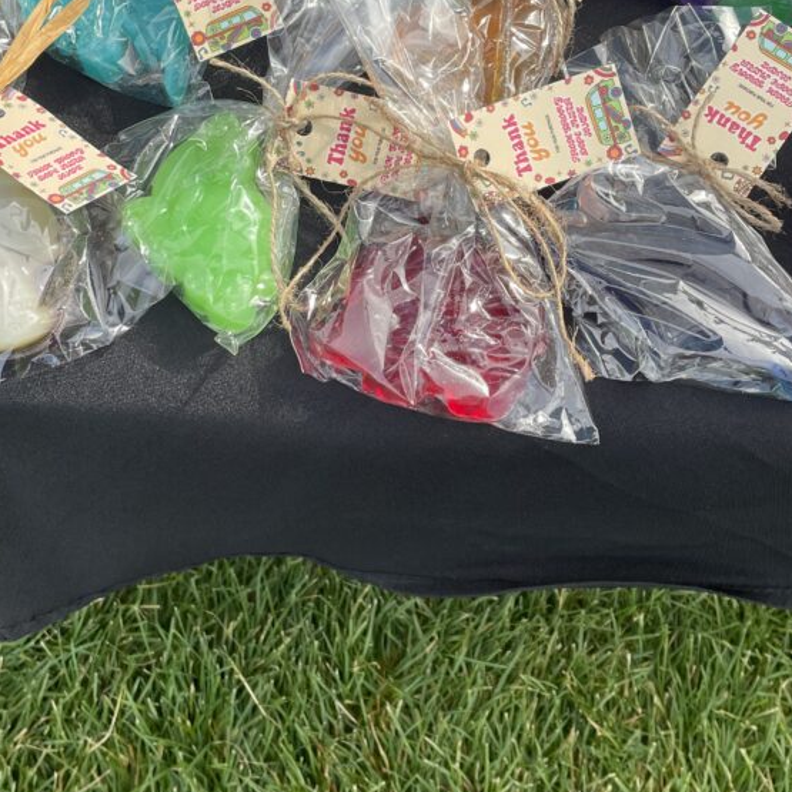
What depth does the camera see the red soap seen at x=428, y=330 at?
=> 63.8 centimeters.
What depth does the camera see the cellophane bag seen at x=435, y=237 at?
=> 65.2 centimeters.
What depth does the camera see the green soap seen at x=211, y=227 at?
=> 65.0 centimeters.
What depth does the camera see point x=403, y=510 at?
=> 65.7 centimeters.
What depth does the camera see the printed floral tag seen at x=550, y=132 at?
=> 64.3 centimeters.
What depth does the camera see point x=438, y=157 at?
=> 63.1 centimeters.
